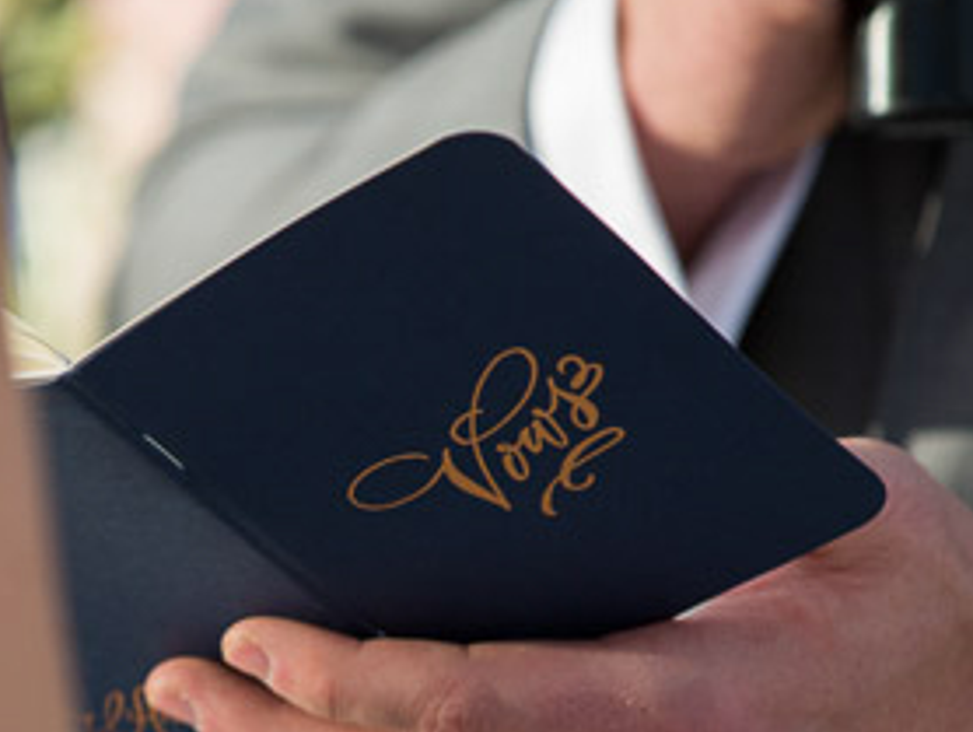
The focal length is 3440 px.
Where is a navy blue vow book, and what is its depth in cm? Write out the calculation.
Pixel: (407, 457)
Endpoints: (64, 562), (743, 358)
Size in the image = sqrt((743 - 64)^2 + (562 - 358)^2) = 709 px
Real size: about 13.1 cm
Depth = focal length * real size / size in the image = 3440 * 13.1 / 709 = 63.6 cm
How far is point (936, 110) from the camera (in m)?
0.738
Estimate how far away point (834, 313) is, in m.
0.824
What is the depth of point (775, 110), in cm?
79.5
